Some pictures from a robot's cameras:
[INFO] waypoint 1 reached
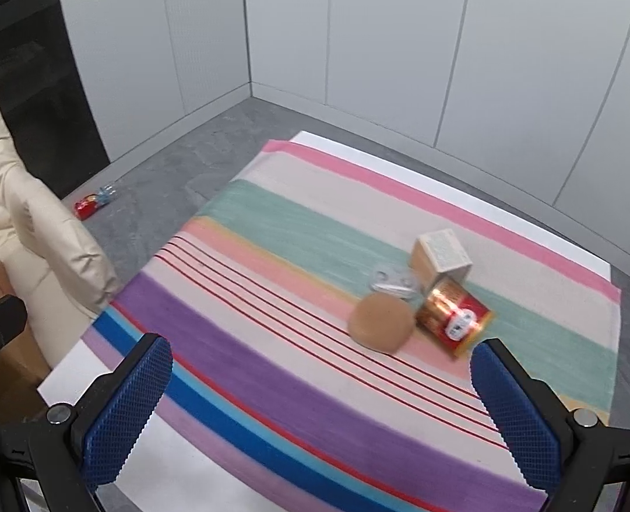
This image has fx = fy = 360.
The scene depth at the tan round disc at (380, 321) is 13.6in.
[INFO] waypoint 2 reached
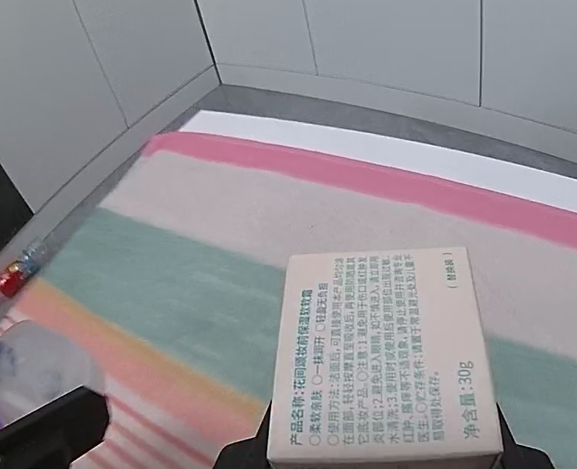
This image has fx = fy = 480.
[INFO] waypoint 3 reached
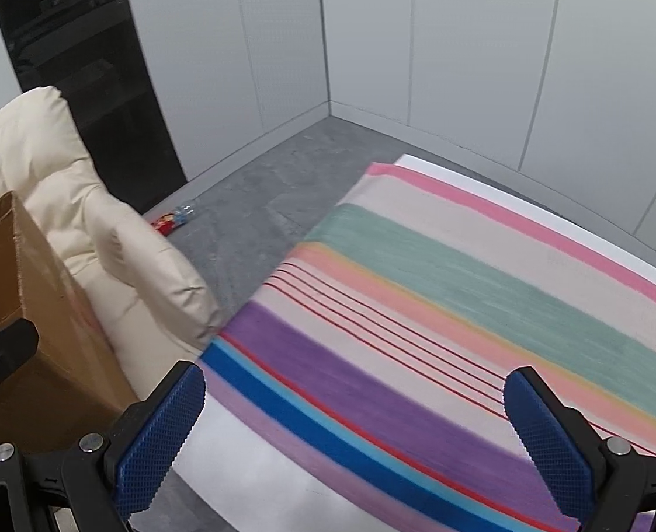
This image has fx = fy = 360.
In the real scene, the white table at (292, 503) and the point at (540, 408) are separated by 10.5in, point to point.
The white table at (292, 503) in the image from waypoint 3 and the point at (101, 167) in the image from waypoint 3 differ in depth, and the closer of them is the white table at (292, 503) in the image from waypoint 3.
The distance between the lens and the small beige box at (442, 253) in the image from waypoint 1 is 13.8in.
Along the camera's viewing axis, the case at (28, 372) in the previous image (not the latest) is 5.7in out.
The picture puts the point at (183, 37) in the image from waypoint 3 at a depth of 35.0in.
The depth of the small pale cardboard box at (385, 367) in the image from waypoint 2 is 3.4in.
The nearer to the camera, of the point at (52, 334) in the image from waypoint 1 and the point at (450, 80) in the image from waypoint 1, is the point at (52, 334) in the image from waypoint 1.
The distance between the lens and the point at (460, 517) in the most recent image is 9.3in.
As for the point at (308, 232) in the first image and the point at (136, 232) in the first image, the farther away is the point at (136, 232) in the first image.
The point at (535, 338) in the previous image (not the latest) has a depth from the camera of 8.9in.
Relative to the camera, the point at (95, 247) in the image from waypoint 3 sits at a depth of 19.5in.
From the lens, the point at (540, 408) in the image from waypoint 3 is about 3.0in away.
